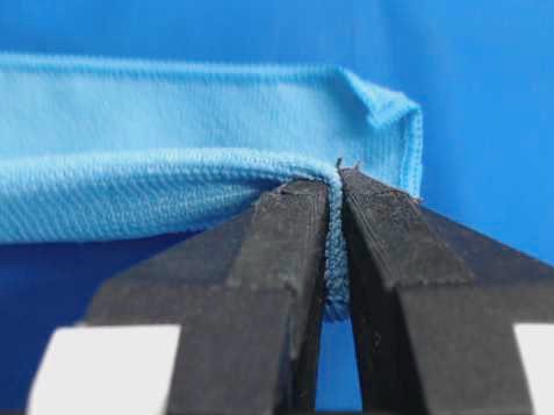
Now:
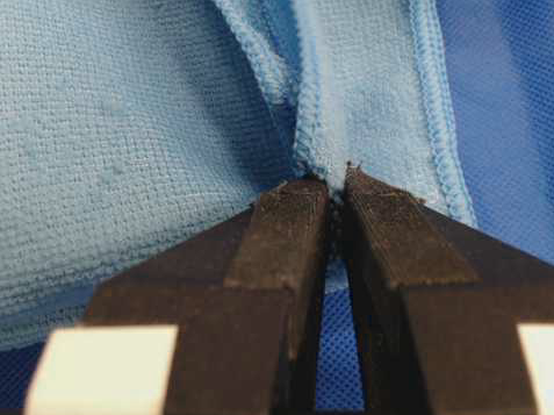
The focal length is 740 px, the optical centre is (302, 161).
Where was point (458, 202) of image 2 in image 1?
out of view
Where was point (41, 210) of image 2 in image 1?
out of view
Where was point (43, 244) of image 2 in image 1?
out of view
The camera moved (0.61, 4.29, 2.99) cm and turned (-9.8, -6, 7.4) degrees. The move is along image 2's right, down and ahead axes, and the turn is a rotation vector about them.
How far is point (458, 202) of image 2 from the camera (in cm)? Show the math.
Same point in image 1: out of view, so can't triangulate
Depth ≈ 18.2 cm
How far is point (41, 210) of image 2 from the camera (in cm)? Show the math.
Same point in image 1: out of view, so can't triangulate
Depth ≈ 16.8 cm
